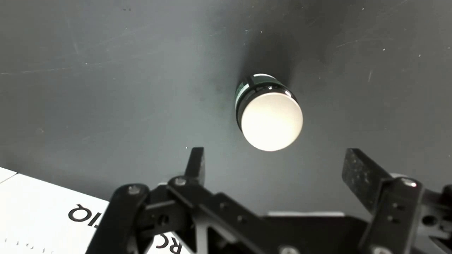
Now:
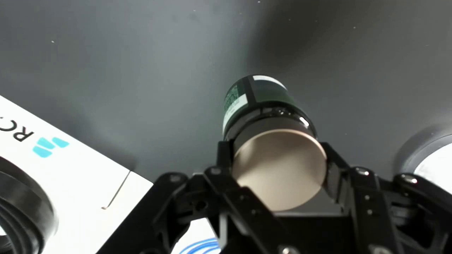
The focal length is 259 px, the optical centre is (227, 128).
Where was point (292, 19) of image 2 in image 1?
[423, 54]
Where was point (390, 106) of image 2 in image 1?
out of view
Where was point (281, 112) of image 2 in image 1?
moved
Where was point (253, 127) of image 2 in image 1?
moved
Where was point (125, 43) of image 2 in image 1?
hidden
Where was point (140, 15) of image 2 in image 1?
hidden
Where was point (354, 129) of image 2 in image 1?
out of view
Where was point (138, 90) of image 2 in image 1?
[273, 169]
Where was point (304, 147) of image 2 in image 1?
moved
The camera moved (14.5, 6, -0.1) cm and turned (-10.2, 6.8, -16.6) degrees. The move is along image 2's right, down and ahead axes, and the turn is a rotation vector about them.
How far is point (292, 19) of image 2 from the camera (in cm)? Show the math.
Match in image 1: (423, 54)
Lens distortion: small
Corrected for the turn = (423, 54) rotated by (10.2, -6.8, 16.6) degrees = (405, 65)
Shift in x = 405 - 292 = 113 px
Pixels from centre = 405 - 227 = 178 px
Depth = (focal length * move right - pixels from centre * move ahead) / shift = (259 * 14.5 - 178 * (-0.1)) / 113 = (3755.5 - (-17.8)) / 113 = 3773.3 / 113 = 33.4 cm
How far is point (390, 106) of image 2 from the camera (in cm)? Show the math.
Match in image 1: out of view, so can't triangulate
Estimated depth: about 39.0 cm
